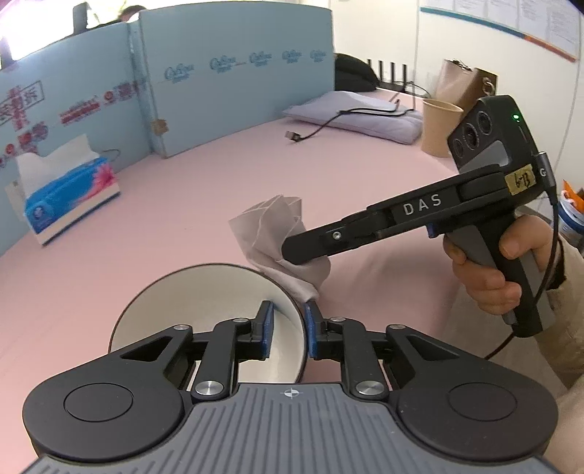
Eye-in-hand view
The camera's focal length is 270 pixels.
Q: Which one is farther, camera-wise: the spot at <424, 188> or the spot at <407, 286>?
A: the spot at <407, 286>
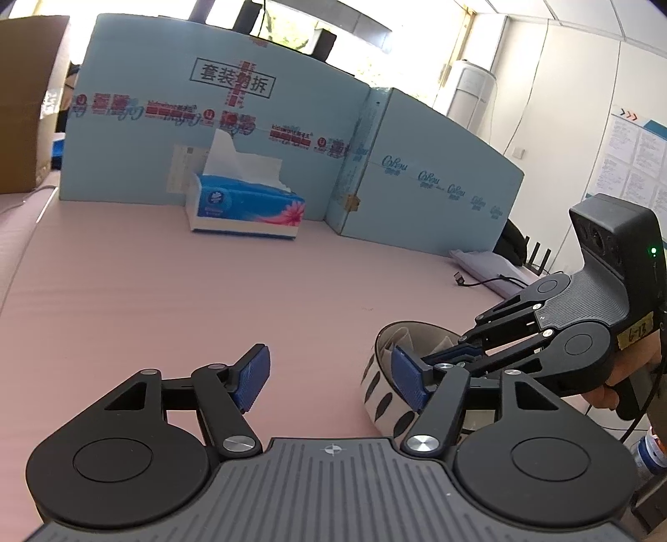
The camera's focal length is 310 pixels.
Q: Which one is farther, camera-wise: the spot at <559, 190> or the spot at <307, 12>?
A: the spot at <307, 12>
